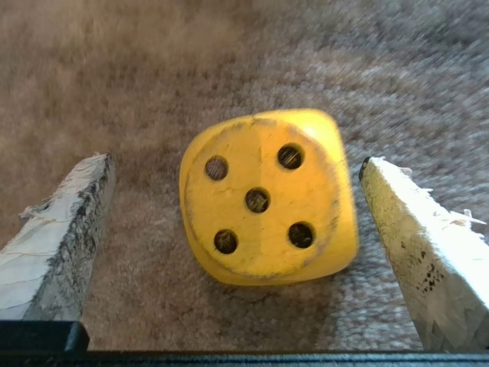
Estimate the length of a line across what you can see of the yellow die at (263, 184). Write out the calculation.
Physical size ≈ 5.0 cm
Edges: (252, 116), (280, 283)
Size in pixels = √((280 − 252)² + (283 − 116)²) = 169 px
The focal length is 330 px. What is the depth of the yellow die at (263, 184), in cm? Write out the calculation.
Distance = focal length × physical size ÷ size in pixels = 330 × 5.0 ÷ 169 = 9.8 cm
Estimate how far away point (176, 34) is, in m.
0.165
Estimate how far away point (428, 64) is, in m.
0.131
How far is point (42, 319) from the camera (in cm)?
6.5
